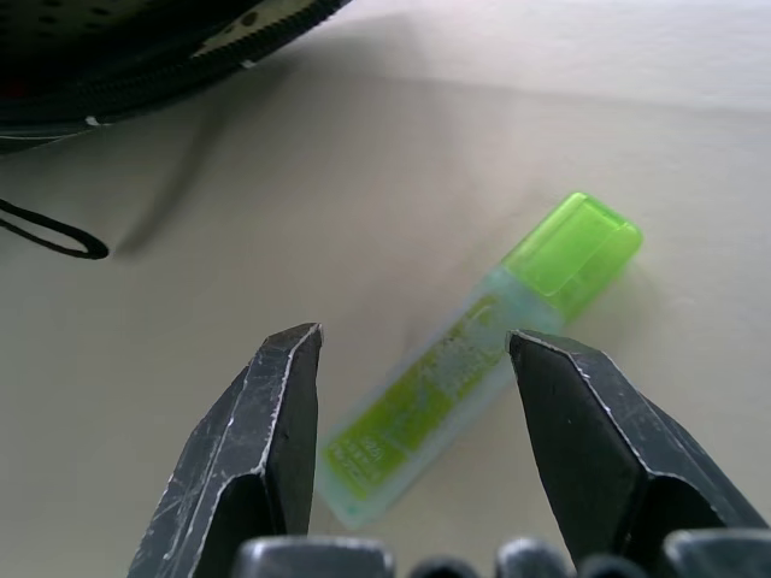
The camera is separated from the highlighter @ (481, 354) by 125 mm.
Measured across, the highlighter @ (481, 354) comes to 22 mm.
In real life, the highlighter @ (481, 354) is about 109 mm long.
